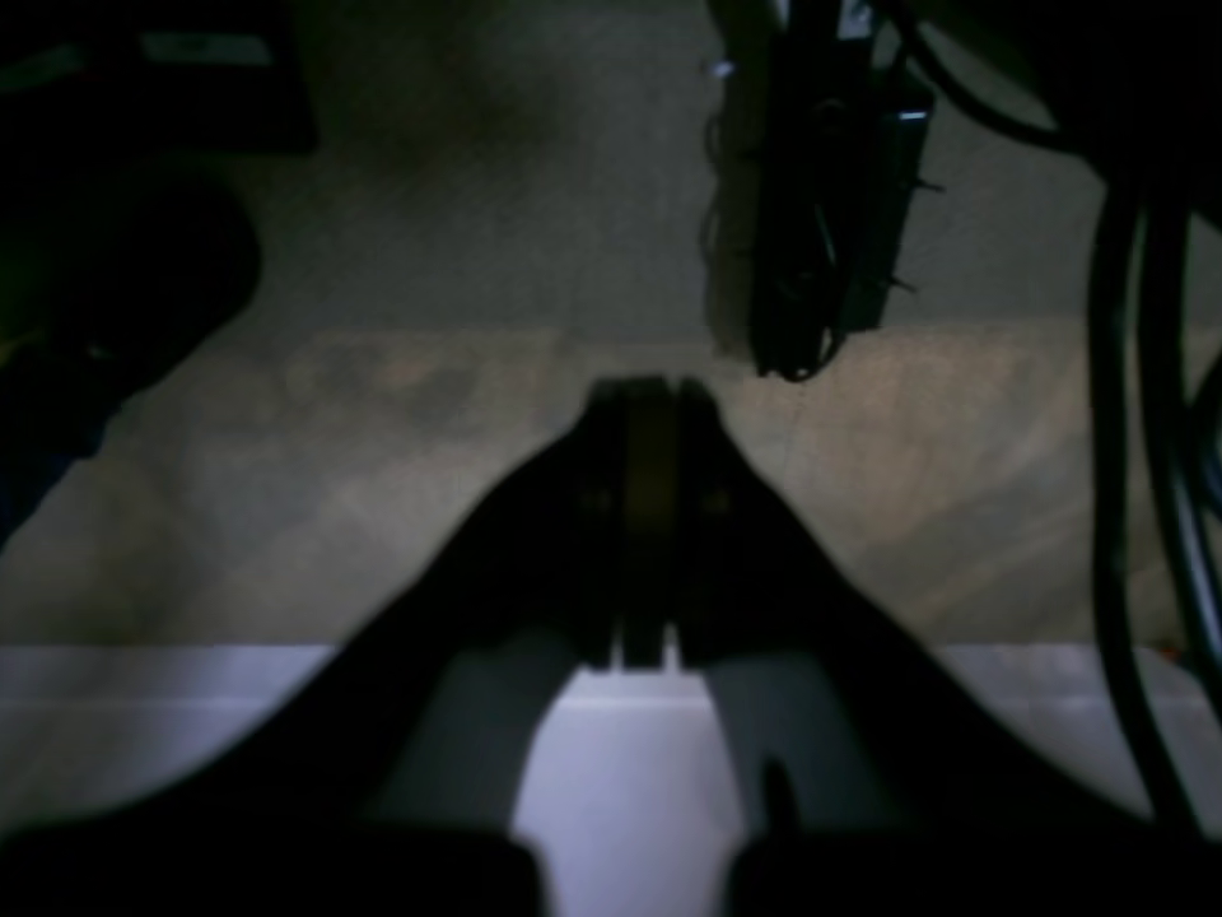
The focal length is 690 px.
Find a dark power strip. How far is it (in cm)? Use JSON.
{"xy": [824, 190], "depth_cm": 48.6}
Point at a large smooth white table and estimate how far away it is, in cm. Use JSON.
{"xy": [124, 750], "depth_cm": 90.9}
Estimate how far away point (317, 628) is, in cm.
97.4
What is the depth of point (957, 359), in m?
0.65
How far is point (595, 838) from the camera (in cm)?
86.0
